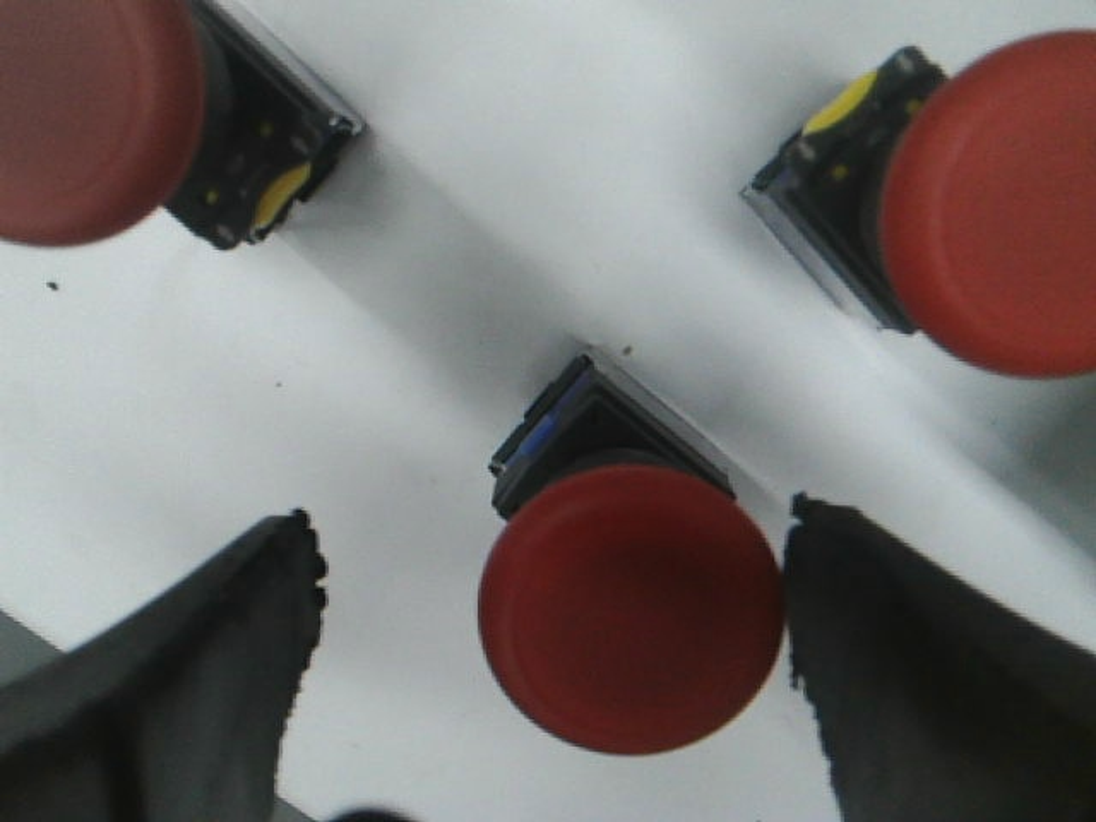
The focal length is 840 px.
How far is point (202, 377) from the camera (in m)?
0.17
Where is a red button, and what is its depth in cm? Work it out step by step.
Location: (634, 612)
Edges: (480, 609), (781, 609)
Apparent size = 781 - 480 = 301 px
Physical size ≈ 3.8 cm
Distance = focal length × physical size / apparent size = 840 × 3.8 / 301 = 10.6 cm
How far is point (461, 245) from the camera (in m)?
0.17
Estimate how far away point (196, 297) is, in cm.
17.2
